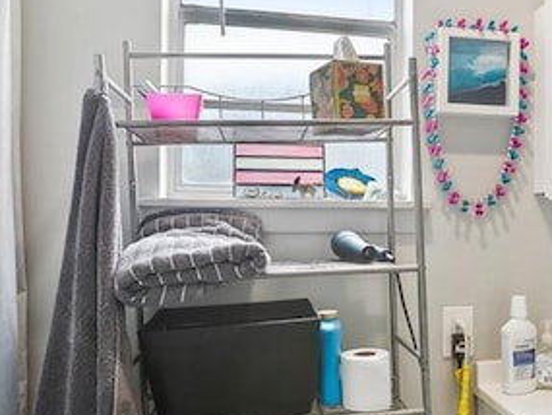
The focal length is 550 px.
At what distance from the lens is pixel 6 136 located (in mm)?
1111

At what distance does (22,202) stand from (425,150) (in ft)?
3.12

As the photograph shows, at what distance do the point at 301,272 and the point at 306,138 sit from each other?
1.35ft

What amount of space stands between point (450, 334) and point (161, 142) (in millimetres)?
835

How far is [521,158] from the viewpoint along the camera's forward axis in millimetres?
1395

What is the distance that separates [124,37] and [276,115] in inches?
15.3

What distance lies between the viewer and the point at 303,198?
4.38 feet

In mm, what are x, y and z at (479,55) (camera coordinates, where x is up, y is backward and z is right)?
(381, -1366, 516)

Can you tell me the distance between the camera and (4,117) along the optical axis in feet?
3.65

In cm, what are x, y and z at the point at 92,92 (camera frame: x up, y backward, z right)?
(20, -102, -31)

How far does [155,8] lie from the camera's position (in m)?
1.37

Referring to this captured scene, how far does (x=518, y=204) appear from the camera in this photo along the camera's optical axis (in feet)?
4.57

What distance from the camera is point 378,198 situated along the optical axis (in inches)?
54.1

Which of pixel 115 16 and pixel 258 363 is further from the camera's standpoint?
pixel 115 16

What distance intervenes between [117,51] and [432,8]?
2.56ft

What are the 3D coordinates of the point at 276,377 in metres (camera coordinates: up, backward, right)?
(-0.32, -1.04, 0.00)

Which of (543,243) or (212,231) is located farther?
(543,243)

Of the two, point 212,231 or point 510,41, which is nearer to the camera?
point 212,231

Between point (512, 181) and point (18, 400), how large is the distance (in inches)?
48.3

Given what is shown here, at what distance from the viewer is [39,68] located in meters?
1.34

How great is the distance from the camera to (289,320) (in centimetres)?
105
